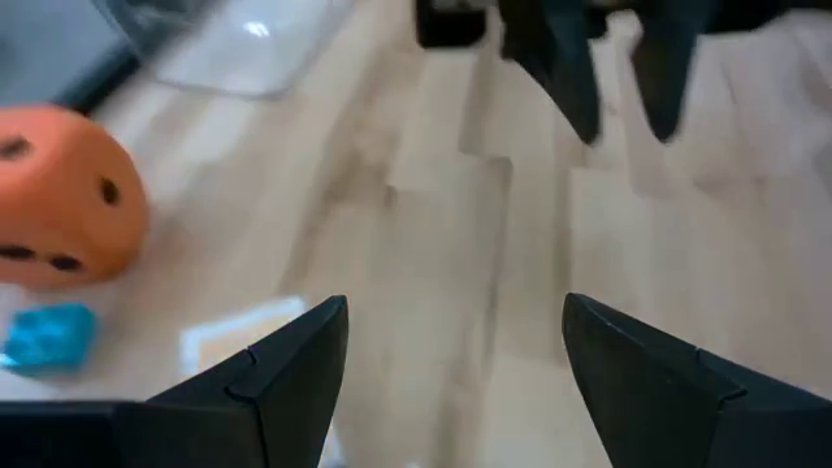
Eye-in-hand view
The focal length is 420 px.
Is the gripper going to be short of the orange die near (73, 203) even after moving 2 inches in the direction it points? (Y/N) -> Y.
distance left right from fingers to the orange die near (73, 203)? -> 7.9 inches left.
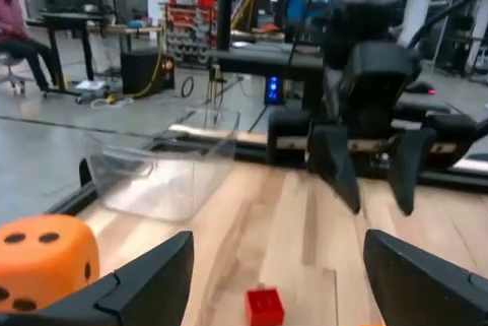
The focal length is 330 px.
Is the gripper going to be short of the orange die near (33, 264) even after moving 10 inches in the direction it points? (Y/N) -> N.
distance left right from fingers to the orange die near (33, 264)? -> 7.3 inches left.
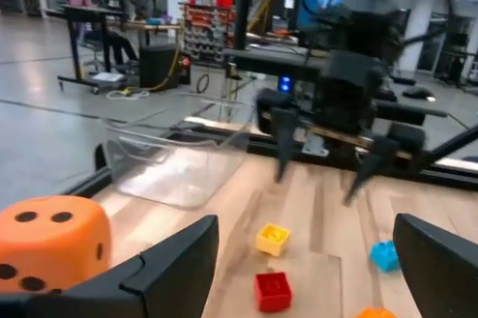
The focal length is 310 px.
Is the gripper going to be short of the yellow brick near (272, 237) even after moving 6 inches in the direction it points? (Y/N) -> Y.
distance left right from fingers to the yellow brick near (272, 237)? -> 0.8 inches left.
